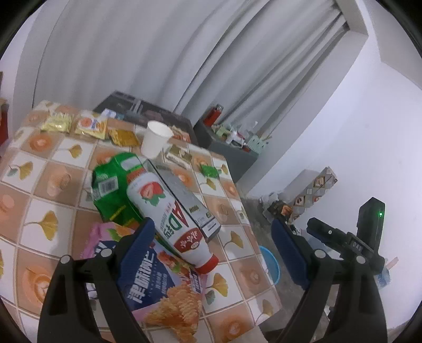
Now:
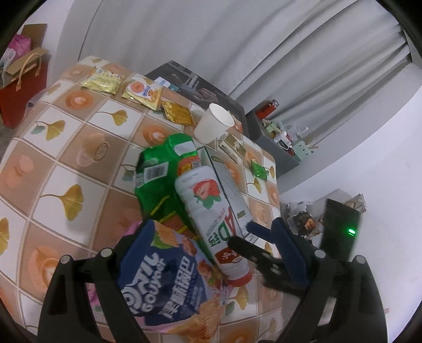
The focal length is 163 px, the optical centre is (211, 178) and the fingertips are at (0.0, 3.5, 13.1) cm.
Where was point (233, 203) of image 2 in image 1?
[182, 200]
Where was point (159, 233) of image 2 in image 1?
[117, 231]
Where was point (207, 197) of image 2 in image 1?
[152, 196]
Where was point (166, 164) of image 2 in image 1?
[115, 178]
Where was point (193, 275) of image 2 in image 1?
[155, 263]
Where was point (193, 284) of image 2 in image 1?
[155, 270]
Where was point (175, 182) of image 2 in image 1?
[127, 192]
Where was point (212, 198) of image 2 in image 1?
[156, 196]
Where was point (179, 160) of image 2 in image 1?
[127, 173]
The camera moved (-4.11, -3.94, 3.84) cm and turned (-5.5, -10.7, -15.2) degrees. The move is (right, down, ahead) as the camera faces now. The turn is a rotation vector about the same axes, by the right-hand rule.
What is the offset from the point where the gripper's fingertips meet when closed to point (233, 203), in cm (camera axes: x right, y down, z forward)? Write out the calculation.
Match in image 1: (182, 200)
Lens distortion: small
Without the rotation = (182, 200) rotated by (5.5, 10.7, 15.2) degrees = (210, 180)
Disparity in x = 210 - 233 = -23 px
Pixels from centre = 210 - 211 = -1 px
Depth = (focal length * move right - pixels from centre * move ahead) / disparity = (163 * (-4.11) - (-1) * 3.84) / (-23) = (-669.93 - (-3.84)) / (-23) = -666.09 / (-23) = 29.0 cm
Right of the camera = (x - centre x) * depth / focal length = (233 - 211) * 29.0 / 163 = 3.9 cm
Down from the camera = (y - centre y) * depth / focal length = (203 - 178) * 29.0 / 163 = 4.4 cm
From the fingertips = (right, down, depth) - fingertips = (3.9, 4.4, 29.0) - (0.0, 3.5, 13.1) = (3.9, 0.9, 15.9) cm
Would closing now pinch that exact spot? no
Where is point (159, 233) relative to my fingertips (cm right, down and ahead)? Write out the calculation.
Match in image 1: (117, 231)
Lens distortion: noticeable, but triangulation still works here
Without the rotation = (117, 231) rotated by (5.5, 10.7, 15.2) degrees = (148, 191)
Disparity in y = 191 - 233 = -42 px
Pixels from centre = 191 - 178 = 13 px
Depth = (focal length * move down - pixels from centre * move ahead) / disparity = (163 * (-3.94) - 13 * 3.84) / (-42) = (-642.22 - 49.92) / (-42) = -692.14 / (-42) = 16.5 cm
Right of the camera ≈ -5.6 cm
Down from the camera ≈ 6.1 cm
From the fingertips = (right, down, depth) - fingertips = (-5.6, 6.1, 16.5) - (0.0, 3.5, 13.1) = (-5.6, 2.6, 3.4) cm
Would closing now pinch that exact spot? no
